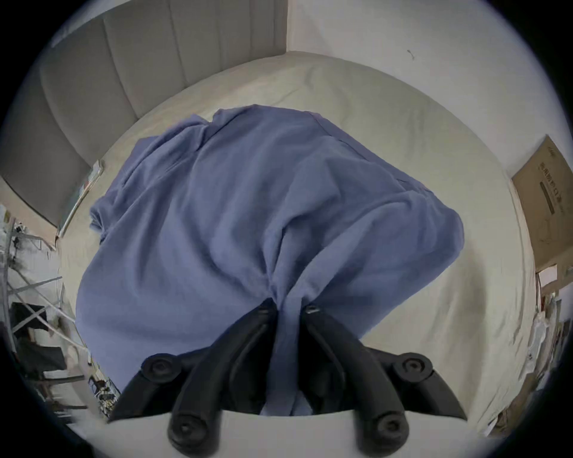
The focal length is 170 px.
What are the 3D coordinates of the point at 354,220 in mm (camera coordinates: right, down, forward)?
(60, -8, 144)

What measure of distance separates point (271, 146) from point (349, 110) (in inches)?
6.85

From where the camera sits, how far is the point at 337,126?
0.191 m

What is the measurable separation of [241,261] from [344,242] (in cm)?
8.1

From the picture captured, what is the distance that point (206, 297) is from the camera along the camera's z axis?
0.124 meters

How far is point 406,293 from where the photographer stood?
0.414 feet

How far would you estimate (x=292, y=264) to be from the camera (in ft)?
0.404

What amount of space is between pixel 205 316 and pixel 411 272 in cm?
19.1

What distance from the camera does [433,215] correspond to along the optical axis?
14.1 cm

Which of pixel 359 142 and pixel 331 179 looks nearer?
pixel 331 179

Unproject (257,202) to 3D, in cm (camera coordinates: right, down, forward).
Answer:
(-2.6, -2.4, 14.3)

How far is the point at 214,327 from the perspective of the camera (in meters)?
0.119

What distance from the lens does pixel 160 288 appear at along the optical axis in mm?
126

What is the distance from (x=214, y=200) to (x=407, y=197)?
19.1 cm

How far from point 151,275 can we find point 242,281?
0.324 feet

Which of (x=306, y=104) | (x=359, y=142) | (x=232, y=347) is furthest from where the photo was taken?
(x=306, y=104)

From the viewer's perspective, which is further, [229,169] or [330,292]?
[229,169]

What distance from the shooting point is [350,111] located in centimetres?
22.3

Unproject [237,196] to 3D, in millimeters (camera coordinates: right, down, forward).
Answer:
(-44, -29, 145)

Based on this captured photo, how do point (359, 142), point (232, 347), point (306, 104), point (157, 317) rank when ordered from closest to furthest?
point (232, 347), point (157, 317), point (359, 142), point (306, 104)

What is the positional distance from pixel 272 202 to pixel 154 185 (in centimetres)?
13.9

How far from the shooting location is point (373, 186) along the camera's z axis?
15.0 cm

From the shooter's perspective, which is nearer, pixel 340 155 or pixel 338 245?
pixel 338 245
